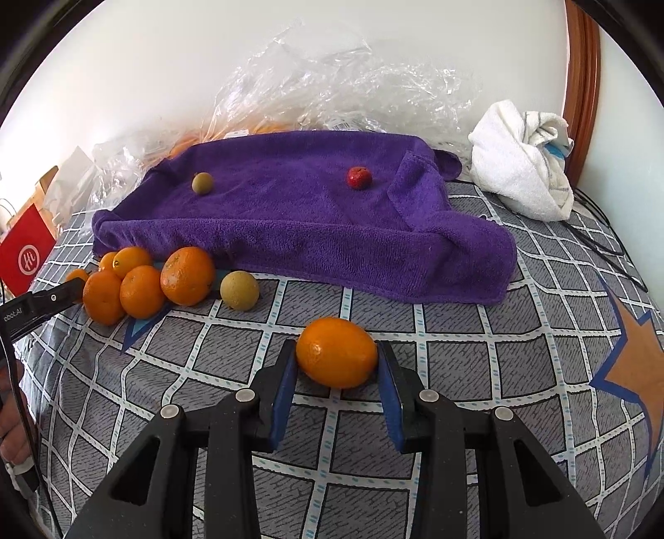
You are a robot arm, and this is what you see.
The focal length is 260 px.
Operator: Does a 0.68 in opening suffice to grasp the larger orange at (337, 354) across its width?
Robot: No
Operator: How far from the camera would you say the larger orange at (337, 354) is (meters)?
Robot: 0.103
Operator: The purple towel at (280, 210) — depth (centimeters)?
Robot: 21.4
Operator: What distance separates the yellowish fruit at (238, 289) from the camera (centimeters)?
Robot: 14.1
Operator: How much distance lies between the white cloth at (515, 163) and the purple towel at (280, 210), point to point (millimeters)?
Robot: 230
